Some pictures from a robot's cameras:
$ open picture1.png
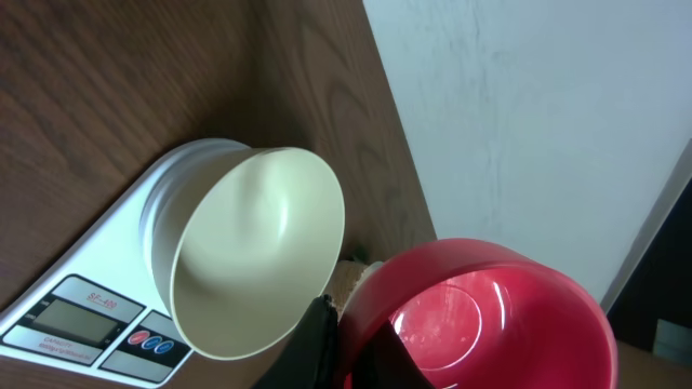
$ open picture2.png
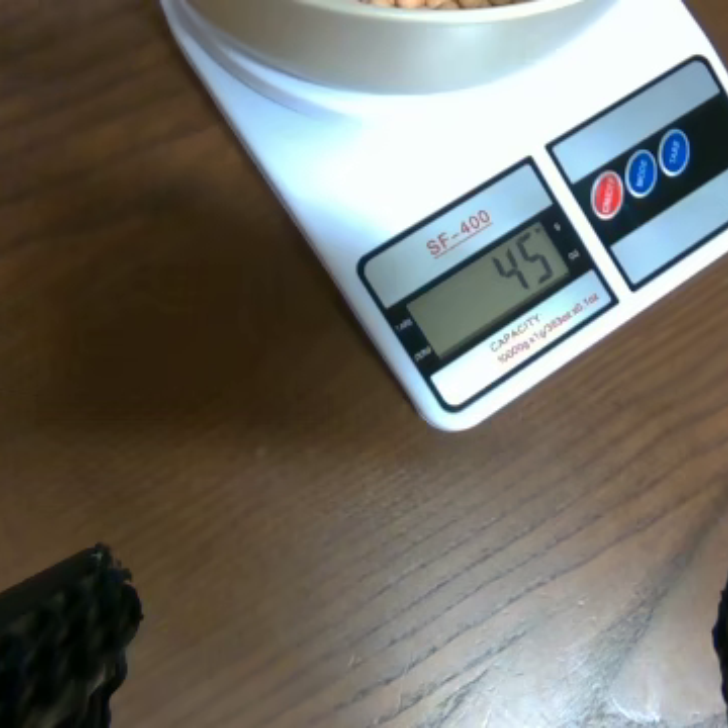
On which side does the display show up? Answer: right
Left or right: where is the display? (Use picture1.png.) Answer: left
